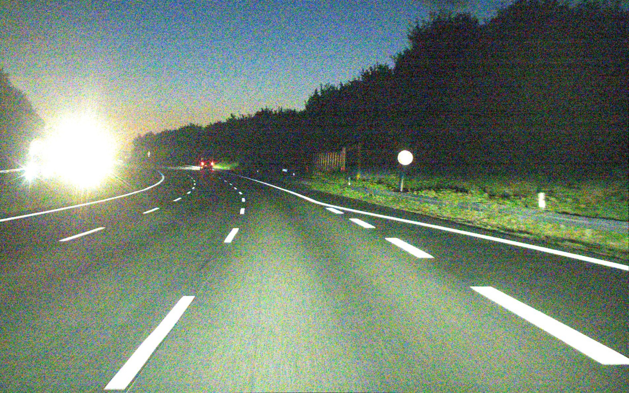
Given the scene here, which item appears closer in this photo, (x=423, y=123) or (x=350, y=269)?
(x=350, y=269)

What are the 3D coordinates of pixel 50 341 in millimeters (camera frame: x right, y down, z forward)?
(-2347, 1331, 10064)

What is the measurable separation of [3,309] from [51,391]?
4.84m

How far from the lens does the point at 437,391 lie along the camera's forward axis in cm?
784

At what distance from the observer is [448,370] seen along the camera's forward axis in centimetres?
876

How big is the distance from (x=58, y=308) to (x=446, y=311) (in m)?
4.38

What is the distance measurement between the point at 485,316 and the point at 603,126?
28.0 m

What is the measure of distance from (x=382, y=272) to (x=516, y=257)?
3997 millimetres

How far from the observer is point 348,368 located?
347 inches

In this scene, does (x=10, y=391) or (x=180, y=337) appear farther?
(x=180, y=337)

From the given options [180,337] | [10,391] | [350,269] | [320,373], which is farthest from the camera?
[350,269]

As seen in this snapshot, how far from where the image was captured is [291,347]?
984 centimetres

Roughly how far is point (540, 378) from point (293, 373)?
6.11 ft

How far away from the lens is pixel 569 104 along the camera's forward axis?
137 ft

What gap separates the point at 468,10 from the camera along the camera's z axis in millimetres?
67492

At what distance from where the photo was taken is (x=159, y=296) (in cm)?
1389

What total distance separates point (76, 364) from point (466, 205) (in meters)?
36.0

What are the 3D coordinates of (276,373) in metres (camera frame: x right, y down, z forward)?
(-0.28, 1.38, 8.66)

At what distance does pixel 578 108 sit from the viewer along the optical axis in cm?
4063

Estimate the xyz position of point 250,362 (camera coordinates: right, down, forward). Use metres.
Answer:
(-0.50, 1.37, 9.09)

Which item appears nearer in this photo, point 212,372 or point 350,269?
point 212,372

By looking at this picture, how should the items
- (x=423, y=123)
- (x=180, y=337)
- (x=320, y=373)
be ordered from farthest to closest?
(x=423, y=123)
(x=180, y=337)
(x=320, y=373)

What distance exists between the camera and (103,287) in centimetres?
1470
